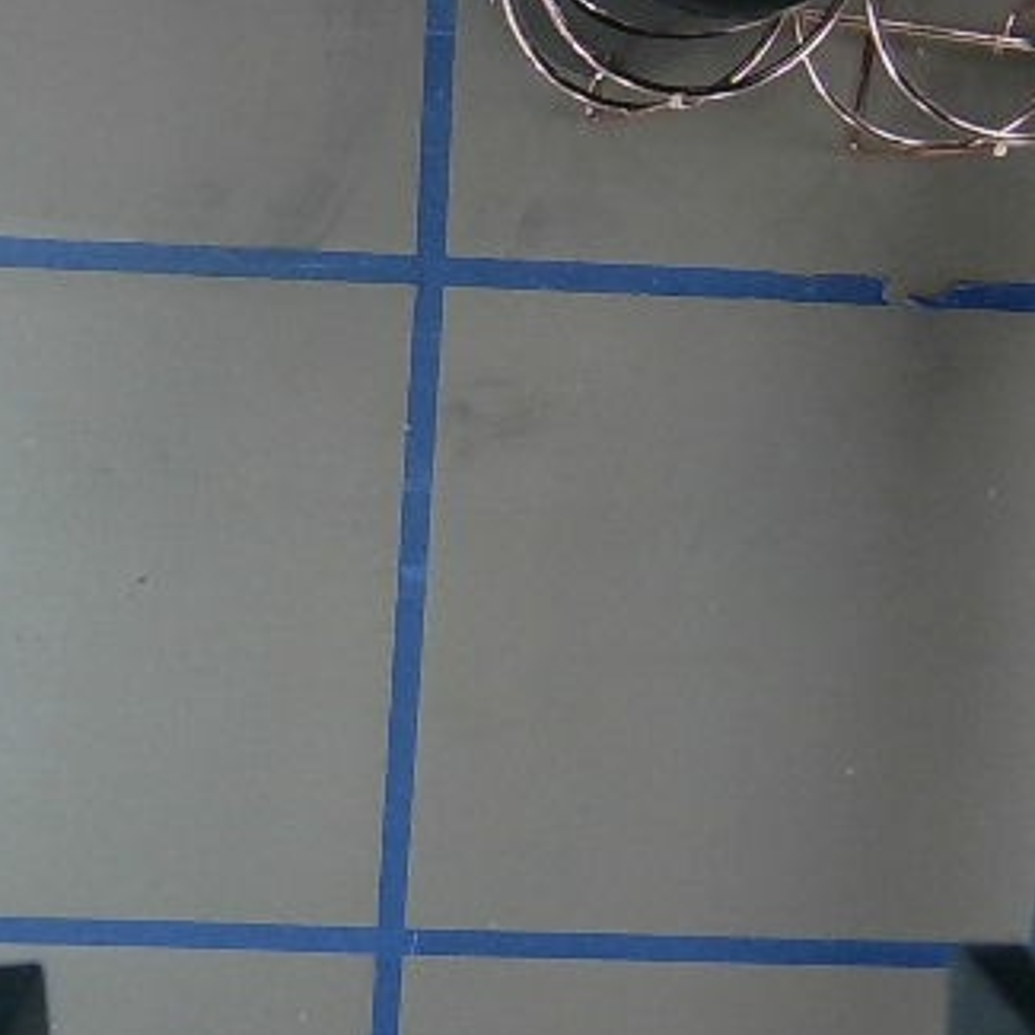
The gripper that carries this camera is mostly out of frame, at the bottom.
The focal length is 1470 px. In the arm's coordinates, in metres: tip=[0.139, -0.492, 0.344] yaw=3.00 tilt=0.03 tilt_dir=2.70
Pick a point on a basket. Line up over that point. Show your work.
Basket: at (1014, 30)
Spot straight below the gripper: (394, 513)
Error right in the image ≈ 0.205 m
Error up in the image ≈ 0.157 m
Image right, in the arm's axes = (cos(yaw), sin(yaw)) = (cos(3.00), sin(3.00)) = (-0.990, 0.141)
Image up, in the arm's axes = (-sin(yaw), cos(yaw)) = (-0.141, -0.990)
Move = error right × image right + error up × image up = 0.205 × (-0.990, 0.141) + 0.157 × (-0.141, -0.990) = (-0.225, -0.127) m
New position = tip + move = (0.139, -0.492) + (-0.225, -0.127) = (-0.086, -0.619) m
Length of the move = √((-0.225)² + (-0.127)²) = 0.258 m
Already lined up (within 0.02 m)? 0.258 ≥ 0.02, so no
